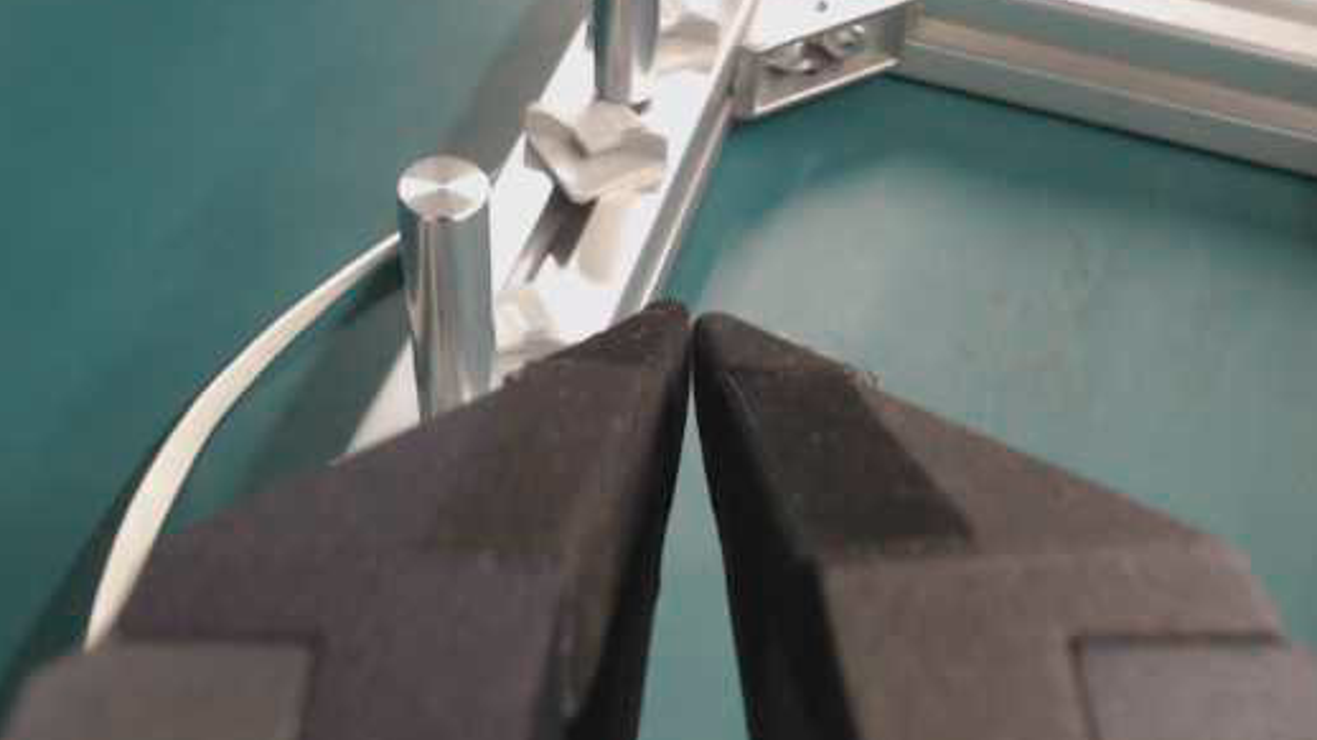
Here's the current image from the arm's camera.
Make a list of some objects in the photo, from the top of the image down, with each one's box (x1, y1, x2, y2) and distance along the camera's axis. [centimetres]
metal cylinder: [397, 155, 496, 420], 21.3 cm
white strap: [84, 234, 399, 648], 26.4 cm

